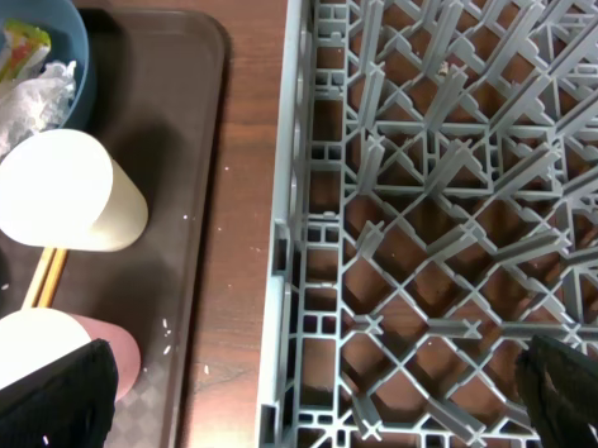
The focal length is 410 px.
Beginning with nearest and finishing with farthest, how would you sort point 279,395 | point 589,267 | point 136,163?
1. point 279,395
2. point 589,267
3. point 136,163

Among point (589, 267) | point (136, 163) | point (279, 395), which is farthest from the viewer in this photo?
point (136, 163)

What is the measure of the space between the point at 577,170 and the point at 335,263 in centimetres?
20.9

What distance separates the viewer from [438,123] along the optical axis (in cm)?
31.5

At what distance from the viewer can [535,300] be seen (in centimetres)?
29.8

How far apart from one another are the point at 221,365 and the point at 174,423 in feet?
0.164

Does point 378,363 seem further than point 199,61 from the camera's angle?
No

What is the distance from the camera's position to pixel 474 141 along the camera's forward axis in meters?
0.332

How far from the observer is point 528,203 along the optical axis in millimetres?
318

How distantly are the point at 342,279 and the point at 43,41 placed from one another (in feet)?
1.045

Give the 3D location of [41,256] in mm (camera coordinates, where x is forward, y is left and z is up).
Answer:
(335, 207, -26)

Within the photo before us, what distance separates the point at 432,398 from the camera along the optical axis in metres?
0.284

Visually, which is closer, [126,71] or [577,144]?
[577,144]

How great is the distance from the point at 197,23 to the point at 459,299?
1.073 feet

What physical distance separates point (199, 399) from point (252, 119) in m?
0.229

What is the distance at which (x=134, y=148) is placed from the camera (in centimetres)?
35.4

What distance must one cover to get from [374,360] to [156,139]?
253 millimetres

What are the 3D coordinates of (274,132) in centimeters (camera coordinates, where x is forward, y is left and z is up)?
(35.2, 2.1, 7.8)

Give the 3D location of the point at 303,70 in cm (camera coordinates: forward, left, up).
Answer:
(28.4, -0.3, 10.7)

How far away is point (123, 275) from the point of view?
328 mm

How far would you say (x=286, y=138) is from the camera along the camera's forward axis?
0.796 feet

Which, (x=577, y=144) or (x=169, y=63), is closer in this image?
(x=577, y=144)

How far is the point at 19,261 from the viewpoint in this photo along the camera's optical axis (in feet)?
1.101
